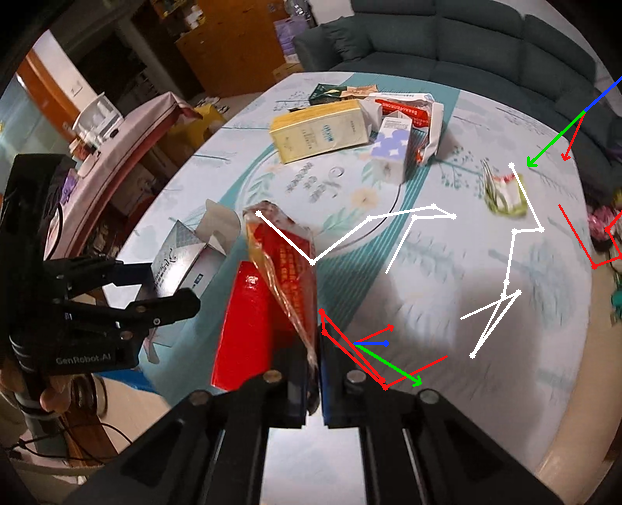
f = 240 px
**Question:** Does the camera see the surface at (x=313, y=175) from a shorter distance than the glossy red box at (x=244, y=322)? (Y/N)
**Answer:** N.

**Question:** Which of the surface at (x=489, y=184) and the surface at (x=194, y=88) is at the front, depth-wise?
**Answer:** The surface at (x=489, y=184).

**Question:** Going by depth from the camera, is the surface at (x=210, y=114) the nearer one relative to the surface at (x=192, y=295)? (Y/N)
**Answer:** N.

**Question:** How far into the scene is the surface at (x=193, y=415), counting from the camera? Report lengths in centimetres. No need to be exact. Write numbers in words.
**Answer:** Six centimetres.

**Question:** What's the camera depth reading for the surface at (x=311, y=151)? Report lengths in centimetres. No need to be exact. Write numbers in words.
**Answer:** Twenty-eight centimetres.

